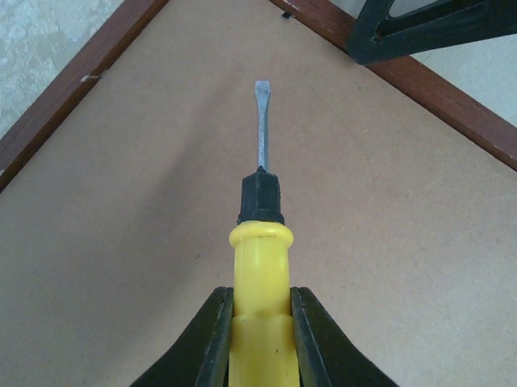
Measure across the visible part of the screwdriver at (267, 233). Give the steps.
Physical span ~ 1.8 cm
Opposite edges: (230, 233), (292, 233)
Span in the image = 292 - 230 = 62 px
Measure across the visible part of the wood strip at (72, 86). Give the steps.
Physical span ~ 1.8 cm
Opposite edges: (59, 74), (84, 96)
Span in the image = sqrt((84 - 59)**2 + (96 - 74)**2) = 33 px
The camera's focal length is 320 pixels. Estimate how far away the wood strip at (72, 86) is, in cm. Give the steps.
Depth = focal length * physical span / span in the image = 320 * 1.8 / 33 = 17.5 cm
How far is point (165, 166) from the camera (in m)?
0.177
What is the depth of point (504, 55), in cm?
18.0
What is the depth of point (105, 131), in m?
0.182
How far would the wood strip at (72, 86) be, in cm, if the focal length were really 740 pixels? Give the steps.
Depth = focal length * physical span / span in the image = 740 * 1.8 / 33 = 40.4 cm
